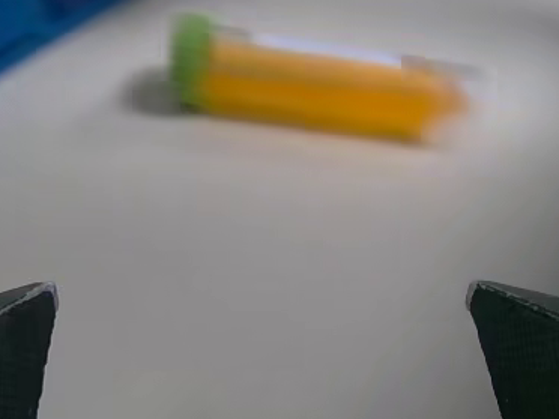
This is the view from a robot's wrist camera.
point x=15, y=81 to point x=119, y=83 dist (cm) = 5
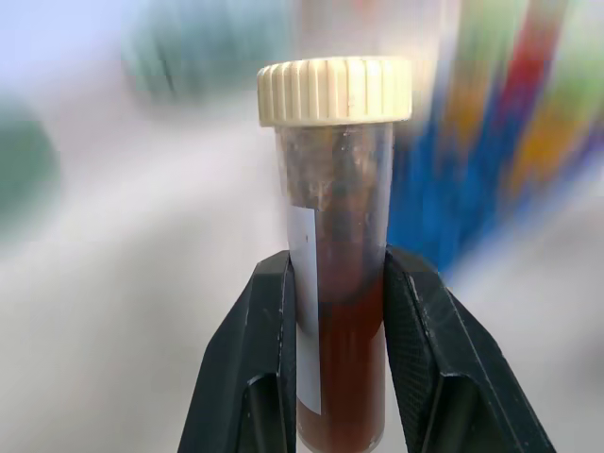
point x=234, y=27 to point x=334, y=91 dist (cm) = 39
